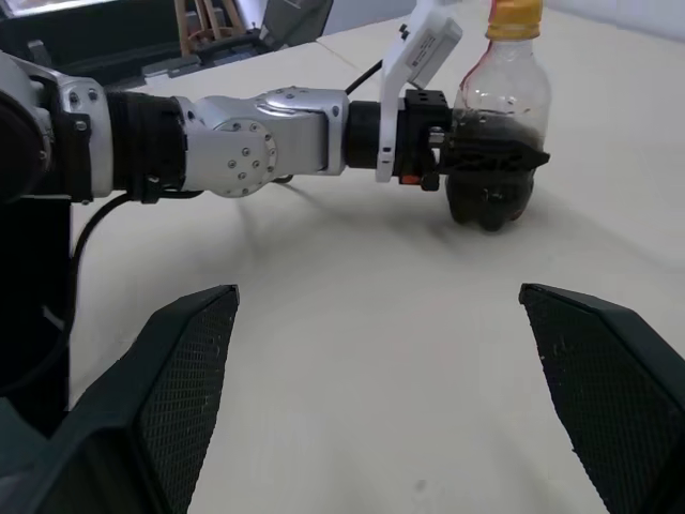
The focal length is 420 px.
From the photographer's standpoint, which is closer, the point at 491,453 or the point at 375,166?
the point at 491,453

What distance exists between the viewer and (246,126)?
27.5 centimetres

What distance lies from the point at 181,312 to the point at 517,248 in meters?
0.29

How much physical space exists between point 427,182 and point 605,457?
0.26 m

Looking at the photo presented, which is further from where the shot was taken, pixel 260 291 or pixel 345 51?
pixel 345 51

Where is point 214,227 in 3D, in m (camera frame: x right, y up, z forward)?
(-0.110, 0.026, 0.379)

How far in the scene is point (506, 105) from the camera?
27.7cm

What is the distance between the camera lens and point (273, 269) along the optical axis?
1.096ft

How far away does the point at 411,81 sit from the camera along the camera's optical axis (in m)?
0.28

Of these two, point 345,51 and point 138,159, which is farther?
point 345,51

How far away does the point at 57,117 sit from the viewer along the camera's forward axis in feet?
0.75

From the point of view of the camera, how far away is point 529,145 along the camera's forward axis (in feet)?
0.94

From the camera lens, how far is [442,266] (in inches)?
12.23

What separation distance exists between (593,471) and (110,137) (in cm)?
26.8

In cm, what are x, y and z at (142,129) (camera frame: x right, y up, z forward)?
(-11.7, 7.7, 25.3)

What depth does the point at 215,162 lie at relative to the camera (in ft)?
0.90

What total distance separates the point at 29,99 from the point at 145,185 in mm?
73

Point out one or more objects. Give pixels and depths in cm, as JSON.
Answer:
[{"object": "bottle", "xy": [496, 130], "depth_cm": 28.2}]
